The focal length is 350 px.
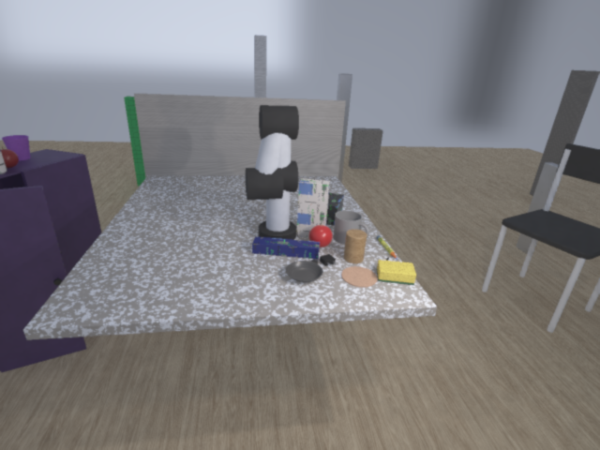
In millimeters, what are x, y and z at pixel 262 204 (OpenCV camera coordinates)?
(-145, -79, 1387)

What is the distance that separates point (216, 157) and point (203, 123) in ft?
0.522

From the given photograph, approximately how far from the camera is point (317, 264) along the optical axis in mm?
959

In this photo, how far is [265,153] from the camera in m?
1.001

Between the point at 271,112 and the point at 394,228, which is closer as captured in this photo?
the point at 271,112

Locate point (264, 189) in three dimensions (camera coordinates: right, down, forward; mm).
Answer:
(-100, -100, 1008)

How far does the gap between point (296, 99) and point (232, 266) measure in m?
0.941

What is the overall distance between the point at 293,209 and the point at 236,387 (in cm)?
74.6

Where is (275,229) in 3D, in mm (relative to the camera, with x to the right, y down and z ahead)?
(-77, 13, 1098)

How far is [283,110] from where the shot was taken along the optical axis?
984mm

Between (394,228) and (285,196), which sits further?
(394,228)

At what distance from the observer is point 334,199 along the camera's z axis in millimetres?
1273

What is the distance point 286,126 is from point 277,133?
1.24 inches

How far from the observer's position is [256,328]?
68.01 inches

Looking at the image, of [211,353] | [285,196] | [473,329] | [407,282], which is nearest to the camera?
[407,282]

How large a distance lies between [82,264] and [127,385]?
70.5cm

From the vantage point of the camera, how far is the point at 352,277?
94.3 centimetres

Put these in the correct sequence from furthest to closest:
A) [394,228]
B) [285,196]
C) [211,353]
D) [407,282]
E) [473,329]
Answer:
[394,228], [473,329], [211,353], [285,196], [407,282]

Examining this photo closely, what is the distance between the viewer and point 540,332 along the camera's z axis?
1.800 metres

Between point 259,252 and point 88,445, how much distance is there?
89.0 centimetres

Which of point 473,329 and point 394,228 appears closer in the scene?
point 473,329

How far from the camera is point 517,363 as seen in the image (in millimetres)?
1602

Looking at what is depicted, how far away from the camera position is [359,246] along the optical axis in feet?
3.242
